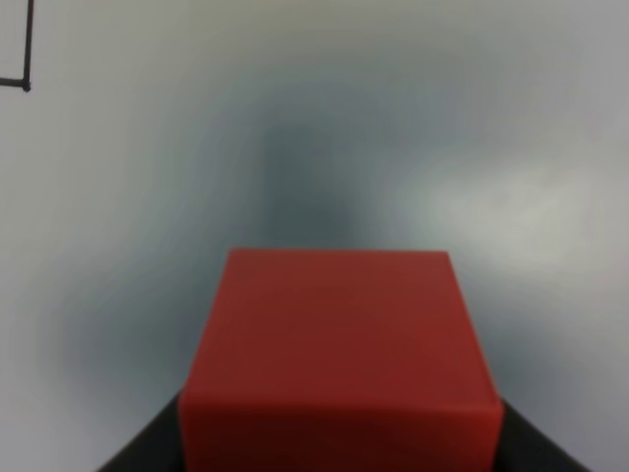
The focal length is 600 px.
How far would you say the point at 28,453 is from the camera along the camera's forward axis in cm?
21.0

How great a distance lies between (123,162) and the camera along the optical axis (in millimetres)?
190

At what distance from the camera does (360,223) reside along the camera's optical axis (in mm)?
181

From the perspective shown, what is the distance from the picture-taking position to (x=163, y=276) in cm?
19.3

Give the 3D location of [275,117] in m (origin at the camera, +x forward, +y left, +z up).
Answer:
(0.181, 0.011, 0.035)

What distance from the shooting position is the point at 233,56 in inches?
7.12

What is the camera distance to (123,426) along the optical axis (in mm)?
203

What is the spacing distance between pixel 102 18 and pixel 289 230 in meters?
0.087

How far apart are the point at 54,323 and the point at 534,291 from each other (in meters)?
0.153

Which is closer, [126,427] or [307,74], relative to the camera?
[307,74]

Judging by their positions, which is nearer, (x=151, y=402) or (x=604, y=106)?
(x=604, y=106)

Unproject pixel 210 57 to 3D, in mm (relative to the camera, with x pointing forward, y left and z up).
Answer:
(182, 31, 53)

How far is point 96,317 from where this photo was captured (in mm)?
199

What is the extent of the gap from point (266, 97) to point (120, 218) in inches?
2.41

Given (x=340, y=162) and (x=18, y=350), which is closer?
(x=340, y=162)

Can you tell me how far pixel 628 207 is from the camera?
16.7 centimetres

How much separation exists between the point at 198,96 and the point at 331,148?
0.044 m

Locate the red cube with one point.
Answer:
[339,365]
